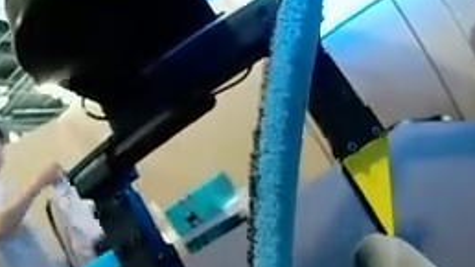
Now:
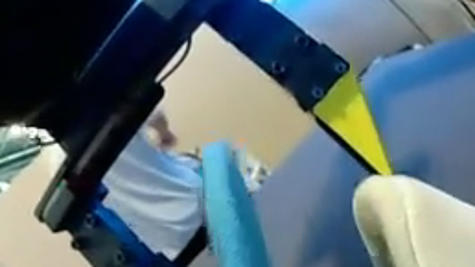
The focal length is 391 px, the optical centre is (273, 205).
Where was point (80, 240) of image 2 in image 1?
[103, 212]
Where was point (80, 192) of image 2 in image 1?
[115, 169]
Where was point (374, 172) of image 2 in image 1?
[381, 229]
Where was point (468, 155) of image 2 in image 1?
[466, 233]
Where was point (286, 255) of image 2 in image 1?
out of view
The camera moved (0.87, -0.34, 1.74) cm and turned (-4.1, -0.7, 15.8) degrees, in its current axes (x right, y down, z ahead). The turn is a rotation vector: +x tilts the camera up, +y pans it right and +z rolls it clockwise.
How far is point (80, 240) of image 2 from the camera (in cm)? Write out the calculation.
Same point in image 1: (103, 212)
Lens distortion: too large to triangulate
Depth ≈ 15.3 cm
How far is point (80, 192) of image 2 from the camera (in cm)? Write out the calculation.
Same point in image 1: (115, 169)
Lens distortion: too large to triangulate
Depth ≈ 15.1 cm
